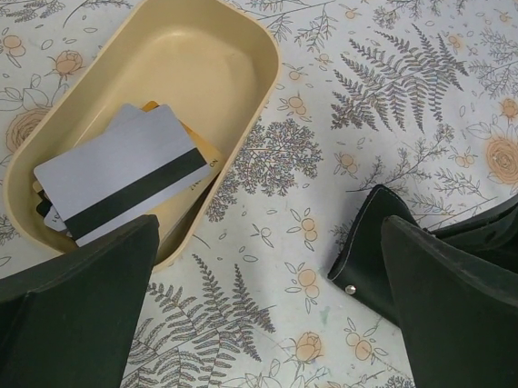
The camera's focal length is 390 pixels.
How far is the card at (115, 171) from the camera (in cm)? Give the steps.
Actual size ≈ 8.4 cm
Endpoints: (55, 208), (184, 130)
Apparent size = √((184 − 55)² + (208 − 130)²) = 151 px
Depth = focal length × actual size ÷ apparent size = 390 × 8.4 ÷ 151 = 21.7 cm
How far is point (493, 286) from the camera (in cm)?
8.1
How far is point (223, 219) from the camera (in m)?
0.26
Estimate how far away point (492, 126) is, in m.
0.35
